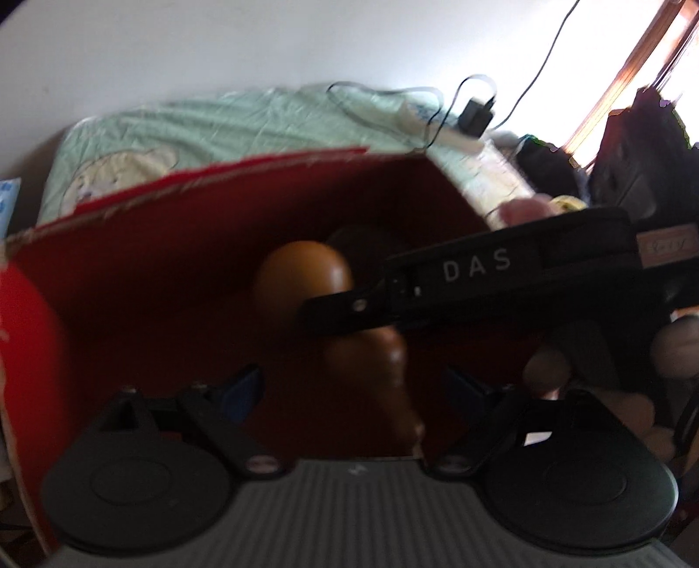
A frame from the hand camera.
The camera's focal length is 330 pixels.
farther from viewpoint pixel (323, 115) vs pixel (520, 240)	Pixel (323, 115)
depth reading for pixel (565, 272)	3.0 in
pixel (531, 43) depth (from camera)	23.0 in
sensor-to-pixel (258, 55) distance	16.0 in
